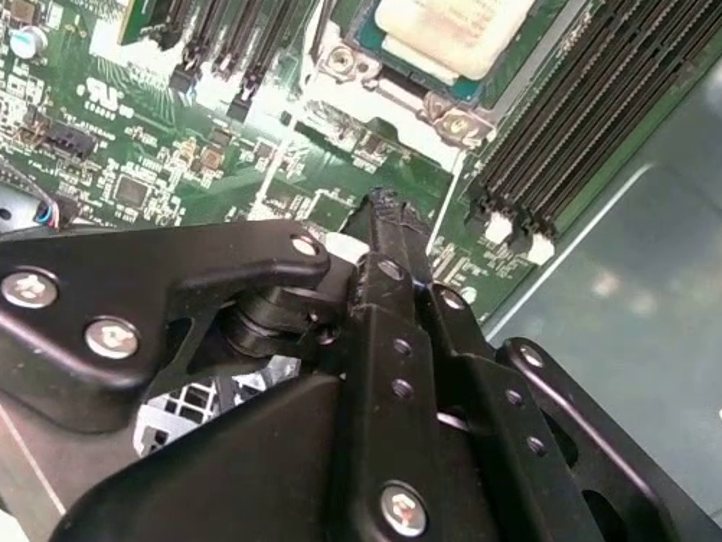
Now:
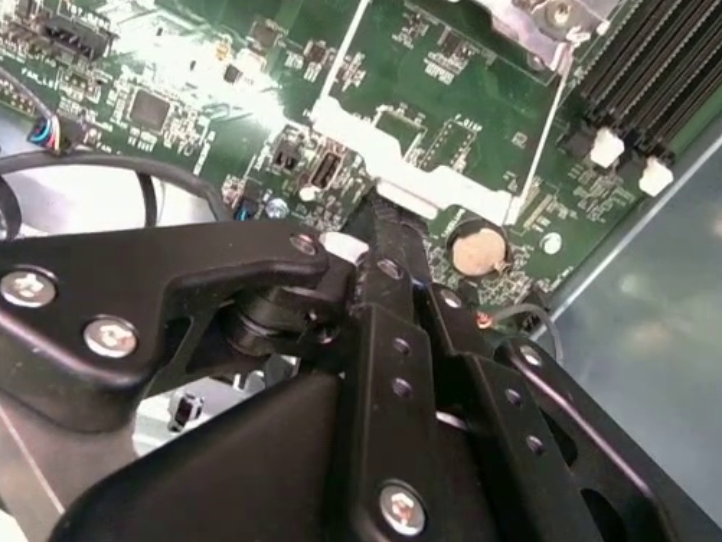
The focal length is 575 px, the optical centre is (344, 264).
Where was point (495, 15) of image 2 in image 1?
[401, 129]
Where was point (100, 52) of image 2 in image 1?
[90, 150]
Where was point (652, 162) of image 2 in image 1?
[537, 238]
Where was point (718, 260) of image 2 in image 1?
[604, 311]
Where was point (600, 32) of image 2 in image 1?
[490, 138]
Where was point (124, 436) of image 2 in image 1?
on the gripper
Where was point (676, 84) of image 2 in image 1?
[557, 175]
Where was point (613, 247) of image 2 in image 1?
[518, 299]
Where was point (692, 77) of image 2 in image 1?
[570, 169]
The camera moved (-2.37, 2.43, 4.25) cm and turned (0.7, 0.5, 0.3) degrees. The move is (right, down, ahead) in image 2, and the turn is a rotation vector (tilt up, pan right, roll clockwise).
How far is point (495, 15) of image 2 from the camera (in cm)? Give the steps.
In image 1: (401, 129)
Lens distortion: small
With the camera's turn undone = (401, 129) rotated by (-0.7, -0.5, -0.3) degrees = (395, 136)
Disparity in y = 136 - 15 = 121 px
Pixels from centre = 136 - 264 = -128 px
Depth = (focal length · move down - pixels from centre · move ahead) / disparity = (575 · 2.43 - (-128) · 4.25) / 121 = (1397.25 - (-544)) / 121 = 1941.25 / 121 = 16.0 cm
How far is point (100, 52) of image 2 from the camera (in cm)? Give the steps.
In image 1: (90, 150)
Lens distortion: small
With the camera's turn undone = (90, 150) rotated by (-0.7, -0.5, -0.3) degrees = (84, 158)
Disparity in y = 158 - 52 = 106 px
Pixels from centre = 158 - 264 = -106 px
Depth = (focal length · move down - pixels from centre · move ahead) / disparity = (575 · 2.43 - (-106) · 4.25) / 106 = (1397.25 - (-450.5)) / 106 = 1847.75 / 106 = 17.4 cm
